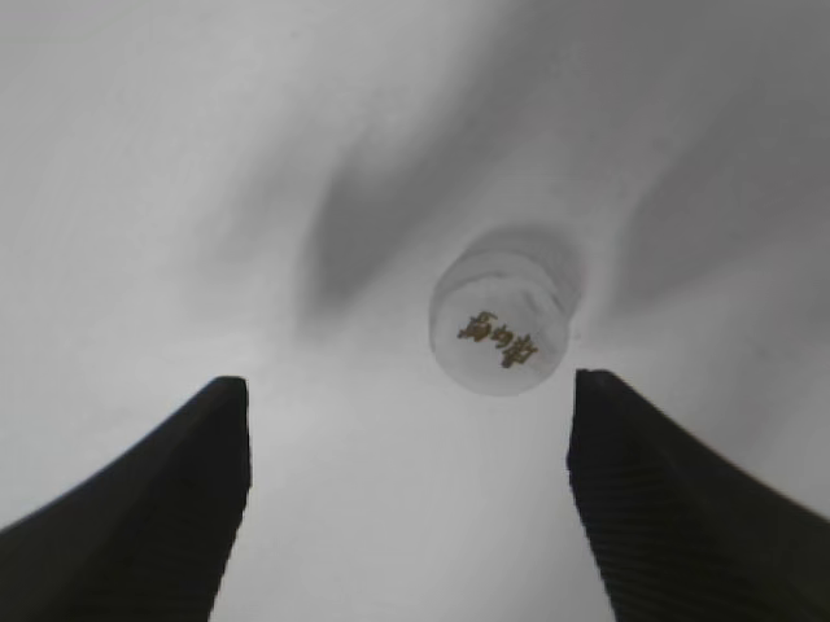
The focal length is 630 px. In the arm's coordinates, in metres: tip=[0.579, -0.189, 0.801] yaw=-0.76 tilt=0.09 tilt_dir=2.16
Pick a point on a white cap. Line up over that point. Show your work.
White cap: pixel (502, 325)
Going straight down, the gripper lands at: (418, 361)
Gap right in the image ~ 0.017 m
Gap up in the image ~ 0.019 m
Image right, in the arm's axes = (cos(yaw), sin(yaw)) = (cos(-0.76), sin(-0.76)) = (0.725, -0.689)
Image up, in the arm's axes = (-sin(yaw), cos(yaw)) = (0.689, 0.725)
Move = gap right * image right + gap up * image up = 0.017 * (0.725, -0.689) + 0.019 * (0.689, 0.725) = (0.025, 0.002) m
Target = tip + move = (0.579, -0.189) + (0.025, 0.002) = (0.604, -0.187) m
Length of the move = sqrt(0.025**2 + 0.002**2) = 0.025 m
Lined up before moving (within 0.02 m)? 0.025 >= 0.02, so no
